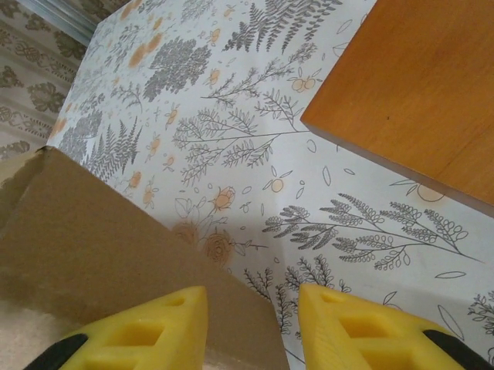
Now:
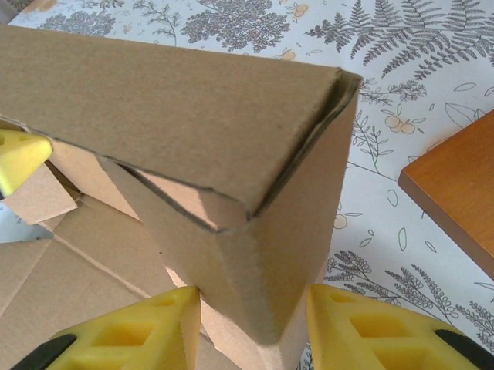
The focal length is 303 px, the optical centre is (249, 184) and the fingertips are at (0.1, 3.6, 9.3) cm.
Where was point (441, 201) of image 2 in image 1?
[333, 130]
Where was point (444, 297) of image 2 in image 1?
[370, 209]
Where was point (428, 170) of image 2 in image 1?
[317, 110]
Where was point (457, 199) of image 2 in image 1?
[343, 122]
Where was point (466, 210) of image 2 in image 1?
[351, 127]
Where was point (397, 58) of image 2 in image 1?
[289, 33]
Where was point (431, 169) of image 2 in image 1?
[319, 109]
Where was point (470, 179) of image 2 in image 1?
[349, 100]
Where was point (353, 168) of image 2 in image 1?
[278, 137]
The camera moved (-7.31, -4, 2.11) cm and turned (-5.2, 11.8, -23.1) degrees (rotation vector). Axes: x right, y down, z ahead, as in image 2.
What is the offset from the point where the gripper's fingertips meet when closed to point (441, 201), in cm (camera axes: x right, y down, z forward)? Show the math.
Match in image 1: (333, 130)
Lens distortion: small
Without the rotation = (333, 130) rotated by (5.2, -11.8, 23.1) degrees = (290, 129)
Shift in x = 290 − 441 = -151 px
Pixels from centre = 290 − 249 = 41 px
Depth = (focal length × move right − pixels from centre × move ahead) ÷ shift = (303 × (-7.31) − 41 × 2.11) ÷ (-151) = (-2214.93 − 86.51) ÷ (-151) = -2301.44 ÷ (-151) = 15.2 cm
Right of the camera ≈ 9.8 cm
Down from the camera ≈ 0.9 cm
From the fingertips = (right, down, depth) − fingertips = (9.8, 0.9, 15.2) − (0.1, 3.6, 9.3) = (9.7, -2.7, 5.9) cm
Would the fingertips close on that exact spot? no
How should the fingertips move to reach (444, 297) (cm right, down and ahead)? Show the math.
Match in image 1: (370, 209)
Lens distortion: small
Without the rotation = (370, 209) rotated by (5.2, -11.8, 23.1) degrees = (290, 212)
Shift in x = 290 − 444 = -154 px
Pixels from centre = 290 − 249 = 41 px
Depth = (focal length × move right − pixels from centre × move ahead) ÷ shift = (303 × (-7.31) − 41 × 2.11) ÷ (-154) = (-2214.93 − 86.51) ÷ (-154) = -2301.44 ÷ (-154) = 14.9 cm
Right of the camera ≈ 9.8 cm
Down from the camera ≈ 5.7 cm
From the fingertips = (right, down, depth) − fingertips = (9.8, 5.7, 14.9) − (0.1, 3.6, 9.3) = (9.7, 2.1, 5.6) cm
Would the fingertips close on that exact spot? no
